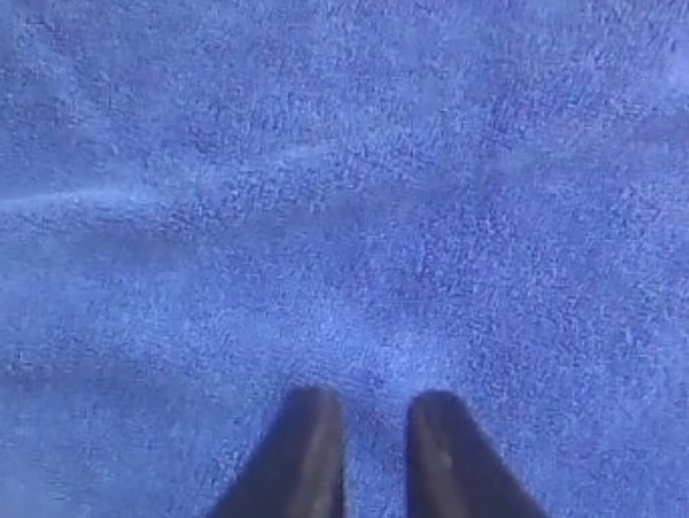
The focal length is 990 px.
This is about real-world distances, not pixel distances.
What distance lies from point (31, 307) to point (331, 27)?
0.285ft

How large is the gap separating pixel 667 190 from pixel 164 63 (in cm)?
11.1

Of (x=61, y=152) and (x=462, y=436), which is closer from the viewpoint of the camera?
(x=462, y=436)

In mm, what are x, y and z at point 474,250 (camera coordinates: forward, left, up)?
(213, -28, 2)

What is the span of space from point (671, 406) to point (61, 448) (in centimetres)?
13.1

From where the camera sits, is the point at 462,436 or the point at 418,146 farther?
the point at 418,146

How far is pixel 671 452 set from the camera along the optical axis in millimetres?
217

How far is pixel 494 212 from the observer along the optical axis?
0.213m

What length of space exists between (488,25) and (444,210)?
41 mm

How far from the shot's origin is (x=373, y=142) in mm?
212

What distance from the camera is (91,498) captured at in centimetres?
21.6

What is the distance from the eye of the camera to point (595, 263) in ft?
0.701

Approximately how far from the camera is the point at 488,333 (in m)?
0.215

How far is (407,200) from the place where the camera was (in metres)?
0.212

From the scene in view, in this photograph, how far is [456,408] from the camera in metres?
0.111

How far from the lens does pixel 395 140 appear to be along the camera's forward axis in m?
0.212

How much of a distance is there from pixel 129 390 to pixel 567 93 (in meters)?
0.113

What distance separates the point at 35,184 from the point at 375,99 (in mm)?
74

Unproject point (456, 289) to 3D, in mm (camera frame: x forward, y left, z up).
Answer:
(214, -24, -6)

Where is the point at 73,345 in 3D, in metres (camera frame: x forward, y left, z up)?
(0.213, 0.057, -0.018)
